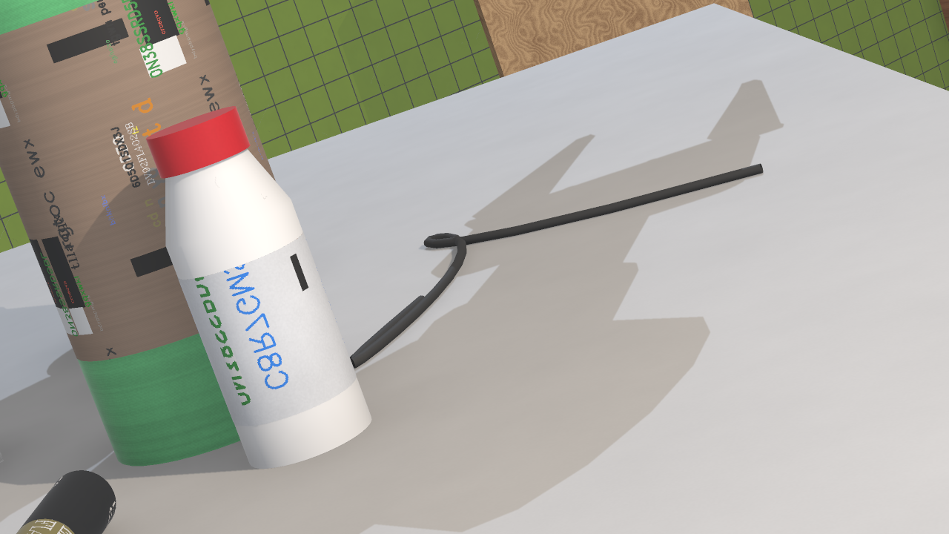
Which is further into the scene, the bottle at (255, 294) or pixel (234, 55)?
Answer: pixel (234, 55)
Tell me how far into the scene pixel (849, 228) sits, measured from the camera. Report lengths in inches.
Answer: 26.2
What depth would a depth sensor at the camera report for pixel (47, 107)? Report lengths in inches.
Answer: 25.4
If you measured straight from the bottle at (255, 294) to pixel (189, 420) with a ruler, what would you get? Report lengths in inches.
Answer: 3.1
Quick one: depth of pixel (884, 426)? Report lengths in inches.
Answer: 18.6
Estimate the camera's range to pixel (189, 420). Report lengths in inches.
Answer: 26.3
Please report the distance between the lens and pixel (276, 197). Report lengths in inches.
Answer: 24.2
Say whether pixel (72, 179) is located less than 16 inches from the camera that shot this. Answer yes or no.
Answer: no
